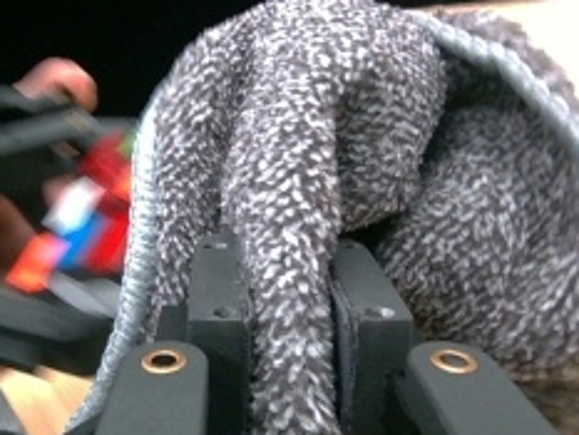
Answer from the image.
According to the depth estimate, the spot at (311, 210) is 82 mm from the camera.
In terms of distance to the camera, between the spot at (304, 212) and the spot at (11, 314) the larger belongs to the spot at (11, 314).
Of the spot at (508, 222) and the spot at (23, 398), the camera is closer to the spot at (508, 222).
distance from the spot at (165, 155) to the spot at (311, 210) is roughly 29 mm
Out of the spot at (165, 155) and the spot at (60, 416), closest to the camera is the spot at (165, 155).
